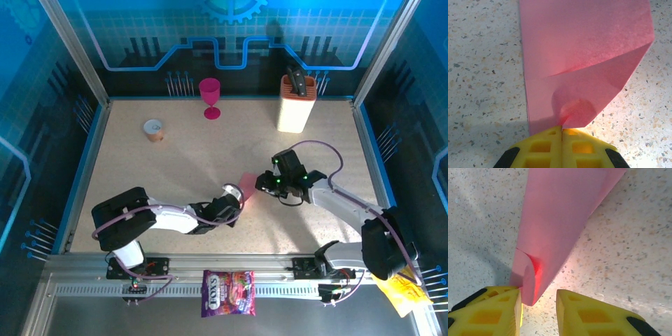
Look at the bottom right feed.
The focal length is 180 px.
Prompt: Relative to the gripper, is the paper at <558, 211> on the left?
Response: no

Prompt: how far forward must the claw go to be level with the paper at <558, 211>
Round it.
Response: around 4 inches

